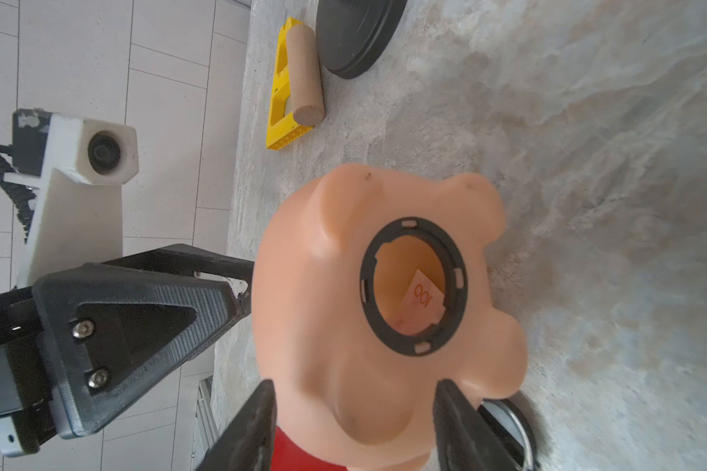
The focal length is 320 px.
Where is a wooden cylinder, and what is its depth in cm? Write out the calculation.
Position in the image: (307, 100)
Edges: (299, 24), (308, 126)
Size in pixels = sqrt((308 - 299)**2 + (126 - 24)**2) = 102 px
True size ~ 9.9 cm
Distance from the camera = focal length * true size / size in pixels = 320 * 9.9 / 102 = 31.1 cm
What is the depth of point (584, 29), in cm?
13.2
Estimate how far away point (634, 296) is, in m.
0.114
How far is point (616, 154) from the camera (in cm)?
12.0
